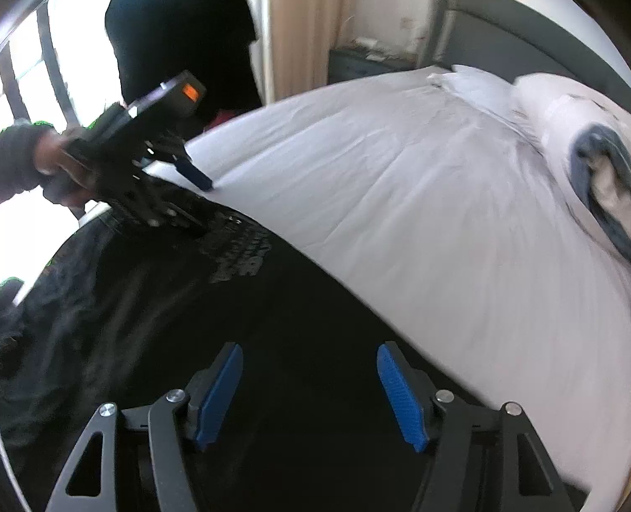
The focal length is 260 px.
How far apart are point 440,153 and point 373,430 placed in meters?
0.38

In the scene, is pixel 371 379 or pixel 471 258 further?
pixel 471 258

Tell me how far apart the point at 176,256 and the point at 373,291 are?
0.17 m

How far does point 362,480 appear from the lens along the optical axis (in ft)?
0.38

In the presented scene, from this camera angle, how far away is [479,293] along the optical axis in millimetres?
209

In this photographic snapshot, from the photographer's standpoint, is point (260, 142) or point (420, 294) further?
point (260, 142)

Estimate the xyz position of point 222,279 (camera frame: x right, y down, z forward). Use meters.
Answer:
(-0.074, 0.018, 0.195)

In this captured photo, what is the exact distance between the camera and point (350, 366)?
0.16 m

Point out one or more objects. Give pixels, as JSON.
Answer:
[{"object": "dark sleeve", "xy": [10, 160]}]

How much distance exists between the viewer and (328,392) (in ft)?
0.50

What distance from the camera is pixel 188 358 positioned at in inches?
6.13

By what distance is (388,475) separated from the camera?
11.9 cm

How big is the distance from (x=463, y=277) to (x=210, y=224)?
9.65 inches

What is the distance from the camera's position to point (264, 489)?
0.11m

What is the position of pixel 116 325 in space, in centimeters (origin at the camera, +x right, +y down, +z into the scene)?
(-16.8, 5.4, 16.1)

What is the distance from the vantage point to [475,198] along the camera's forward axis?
0.950 feet

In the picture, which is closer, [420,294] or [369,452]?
[369,452]

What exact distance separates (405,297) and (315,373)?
0.10 meters
